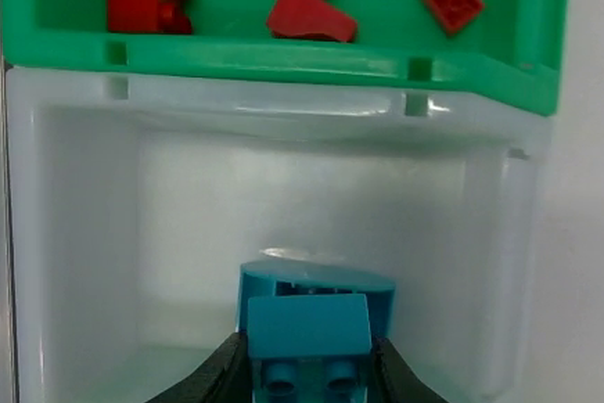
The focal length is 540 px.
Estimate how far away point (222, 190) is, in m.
0.24
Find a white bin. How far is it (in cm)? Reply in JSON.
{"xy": [85, 220], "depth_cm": 19.0}
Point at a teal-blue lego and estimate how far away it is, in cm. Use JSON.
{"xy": [305, 342], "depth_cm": 13.8}
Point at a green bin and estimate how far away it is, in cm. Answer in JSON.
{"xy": [500, 28], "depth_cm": 19.9}
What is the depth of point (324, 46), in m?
0.15
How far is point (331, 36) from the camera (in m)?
0.21
